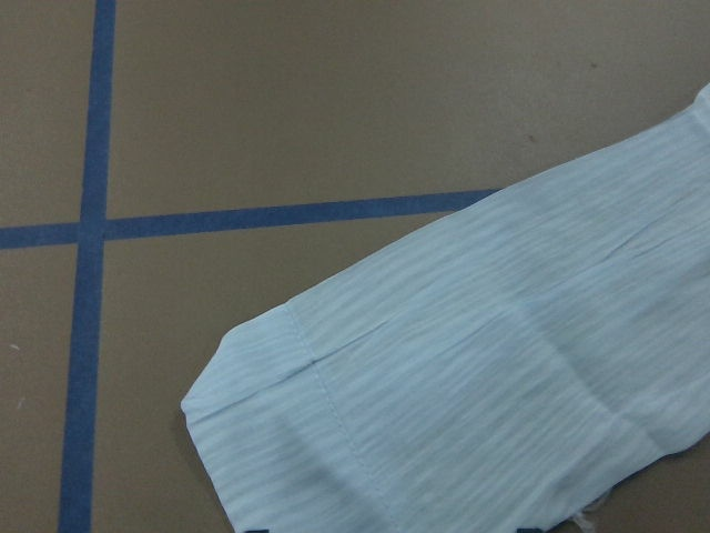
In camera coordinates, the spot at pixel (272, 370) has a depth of 0.192 meters.
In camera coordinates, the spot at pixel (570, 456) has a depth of 0.190 meters.
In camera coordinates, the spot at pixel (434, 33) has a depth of 0.285 meters.
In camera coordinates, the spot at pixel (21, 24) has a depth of 0.256 meters.
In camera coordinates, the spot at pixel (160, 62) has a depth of 0.255 meters.
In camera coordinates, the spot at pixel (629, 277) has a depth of 0.225 meters.
